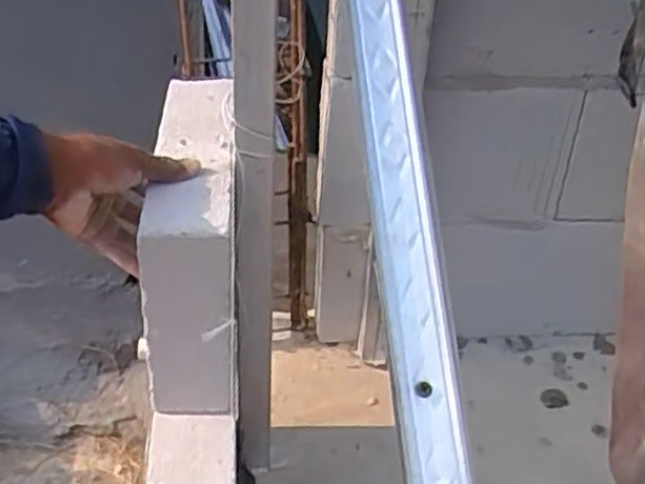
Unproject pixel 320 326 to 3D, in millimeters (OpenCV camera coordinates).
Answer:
(-3, 120, 1094)

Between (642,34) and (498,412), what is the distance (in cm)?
63.9

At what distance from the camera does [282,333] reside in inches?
42.66

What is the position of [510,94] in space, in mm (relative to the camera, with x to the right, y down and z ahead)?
(217, -170, 901)

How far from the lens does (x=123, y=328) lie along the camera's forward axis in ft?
5.263

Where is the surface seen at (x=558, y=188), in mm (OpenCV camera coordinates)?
(293, -66, 975)

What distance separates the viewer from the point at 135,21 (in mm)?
1297

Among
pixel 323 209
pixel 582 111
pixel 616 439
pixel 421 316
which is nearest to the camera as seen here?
pixel 421 316

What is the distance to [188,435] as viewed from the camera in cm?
69.0

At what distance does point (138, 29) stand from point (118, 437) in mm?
802

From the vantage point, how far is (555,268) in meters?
1.045

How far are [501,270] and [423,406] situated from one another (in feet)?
2.301

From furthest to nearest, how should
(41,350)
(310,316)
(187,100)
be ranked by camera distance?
1. (41,350)
2. (310,316)
3. (187,100)

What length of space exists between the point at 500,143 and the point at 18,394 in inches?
45.57

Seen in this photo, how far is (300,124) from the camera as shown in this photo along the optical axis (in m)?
0.925

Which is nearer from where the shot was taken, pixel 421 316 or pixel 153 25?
pixel 421 316

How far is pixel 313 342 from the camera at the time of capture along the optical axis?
108.8 cm

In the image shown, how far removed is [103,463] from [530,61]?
112.5 centimetres

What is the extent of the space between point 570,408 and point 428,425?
69.2 cm

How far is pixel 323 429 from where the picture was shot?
3.187ft

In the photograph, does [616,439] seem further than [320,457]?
No

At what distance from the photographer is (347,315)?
41.86 inches

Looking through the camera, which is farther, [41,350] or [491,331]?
[41,350]
